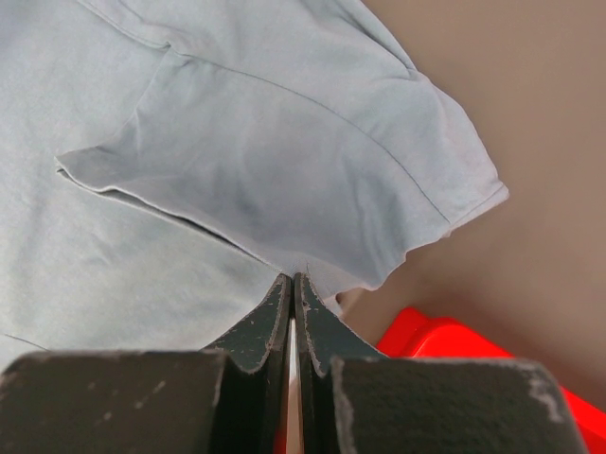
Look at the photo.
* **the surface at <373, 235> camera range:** 26.2 cm
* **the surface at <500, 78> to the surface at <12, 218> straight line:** 36.2 cm
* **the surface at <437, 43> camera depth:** 25.9 cm
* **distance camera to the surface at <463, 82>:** 26.5 cm
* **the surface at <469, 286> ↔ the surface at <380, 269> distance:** 8.5 cm
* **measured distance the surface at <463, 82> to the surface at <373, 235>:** 12.8 cm
